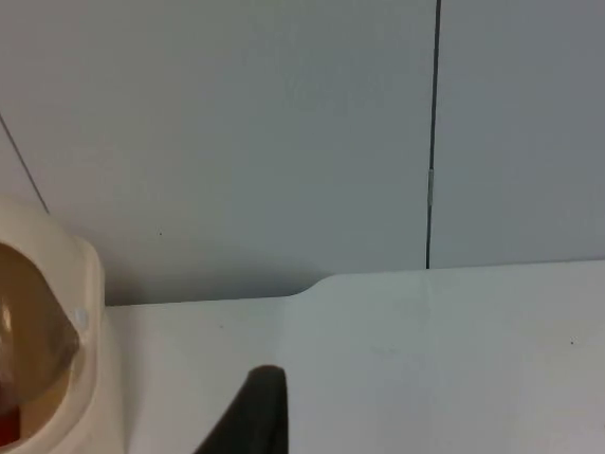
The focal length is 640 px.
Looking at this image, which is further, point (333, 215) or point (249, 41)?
point (333, 215)

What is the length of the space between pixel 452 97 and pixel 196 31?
0.761ft

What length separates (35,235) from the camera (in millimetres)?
513

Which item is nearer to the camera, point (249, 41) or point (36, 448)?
point (36, 448)

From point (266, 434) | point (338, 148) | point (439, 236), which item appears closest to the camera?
point (266, 434)

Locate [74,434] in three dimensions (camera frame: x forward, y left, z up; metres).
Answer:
(0.475, 0.166, -0.151)

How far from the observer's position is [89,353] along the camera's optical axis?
0.516 m

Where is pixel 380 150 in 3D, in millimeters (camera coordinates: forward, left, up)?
(627, -76, 74)

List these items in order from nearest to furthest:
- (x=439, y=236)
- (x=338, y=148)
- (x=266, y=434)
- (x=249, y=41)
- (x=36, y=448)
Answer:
(x=266, y=434)
(x=36, y=448)
(x=249, y=41)
(x=338, y=148)
(x=439, y=236)

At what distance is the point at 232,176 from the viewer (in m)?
0.653

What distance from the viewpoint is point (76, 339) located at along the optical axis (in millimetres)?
522

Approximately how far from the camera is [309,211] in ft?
2.241

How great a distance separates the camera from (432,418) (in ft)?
1.954

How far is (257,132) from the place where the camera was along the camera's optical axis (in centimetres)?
61.6

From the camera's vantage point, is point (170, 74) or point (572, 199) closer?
point (170, 74)

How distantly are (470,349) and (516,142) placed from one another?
0.692 feet

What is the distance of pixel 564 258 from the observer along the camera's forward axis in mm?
725

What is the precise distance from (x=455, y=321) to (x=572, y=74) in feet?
0.885

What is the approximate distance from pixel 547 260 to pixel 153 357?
44.7 cm

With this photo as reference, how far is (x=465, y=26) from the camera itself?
0.537m

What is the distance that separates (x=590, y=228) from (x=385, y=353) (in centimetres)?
26.1

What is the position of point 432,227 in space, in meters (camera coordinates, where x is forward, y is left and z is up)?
(0.696, -0.140, 0.000)

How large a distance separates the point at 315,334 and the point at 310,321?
0.068 feet
